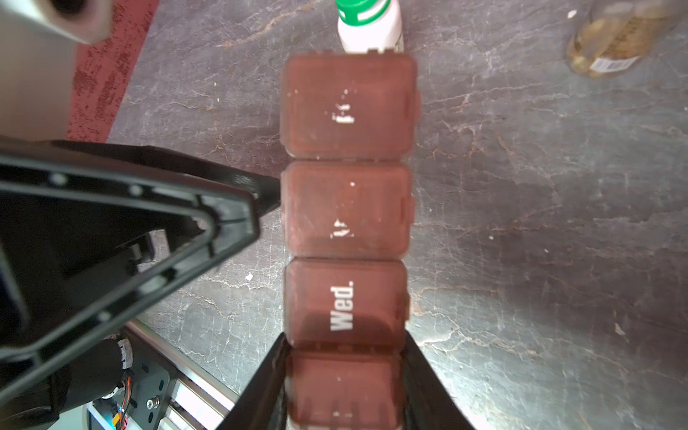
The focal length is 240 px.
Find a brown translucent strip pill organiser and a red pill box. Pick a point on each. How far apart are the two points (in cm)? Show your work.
Brown translucent strip pill organiser: pixel (349, 97), depth ≈ 6.8 cm
Red pill box: pixel (345, 390), depth ≈ 7.5 cm
Gap across the image ≈ 8.2 cm
Depth gap = 7.5 - 6.8 = 0.7 cm
Distance = √(gap across the image² + depth gap²) = √(8.2² + 0.7²) = 8.2 cm
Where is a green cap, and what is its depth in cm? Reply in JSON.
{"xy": [361, 17], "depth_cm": 17.4}
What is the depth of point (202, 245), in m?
0.073
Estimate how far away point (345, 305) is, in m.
0.074
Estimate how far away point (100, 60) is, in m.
0.469
